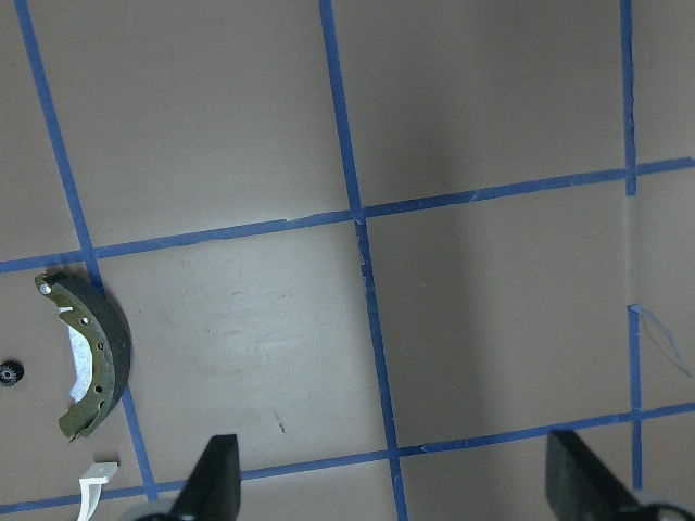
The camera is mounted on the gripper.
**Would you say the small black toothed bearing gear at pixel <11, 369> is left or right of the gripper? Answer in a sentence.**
With the gripper as reference, the small black toothed bearing gear at pixel <11, 369> sits to the left.

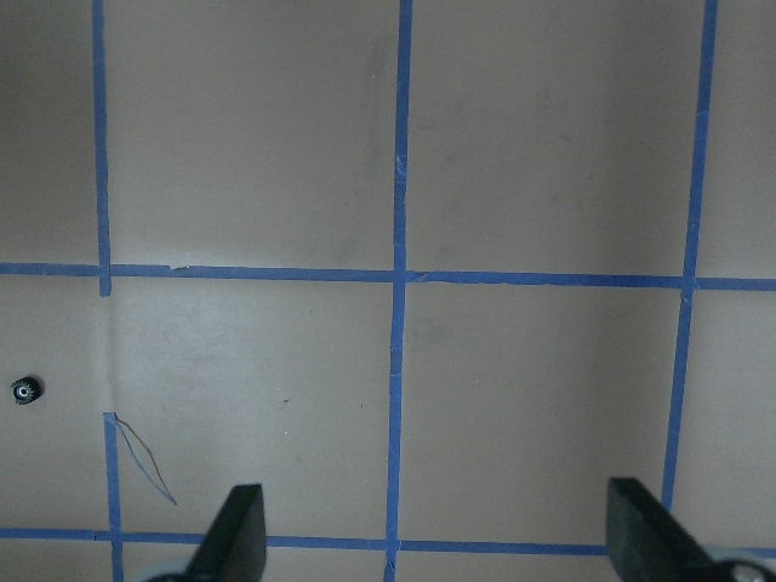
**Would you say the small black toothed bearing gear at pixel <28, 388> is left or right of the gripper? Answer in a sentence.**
With the gripper as reference, the small black toothed bearing gear at pixel <28, 388> sits to the left.

